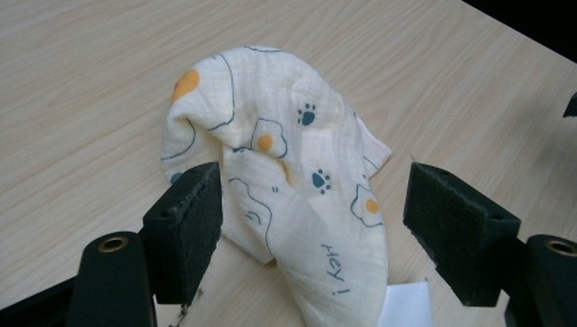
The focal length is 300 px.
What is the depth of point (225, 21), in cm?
29.4
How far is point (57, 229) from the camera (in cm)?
18.1
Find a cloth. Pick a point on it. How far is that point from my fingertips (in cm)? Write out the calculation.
Where the fingertips would meet: pixel (313, 183), depth ≈ 11.4 cm
Cloth: pixel (293, 179), depth ≈ 17.4 cm
Ahead = object depth - fingertip depth = 17.4 - 11.4 = 6.0 cm
Right of the fingertips ≈ -0.7 cm
Down from the fingertips ≈ 0.2 cm
Distance = √(ahead² + right² + down²) = √(6.0² + (-0.7)² + 0.2²) = 6.0 cm
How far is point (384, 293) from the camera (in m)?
0.163
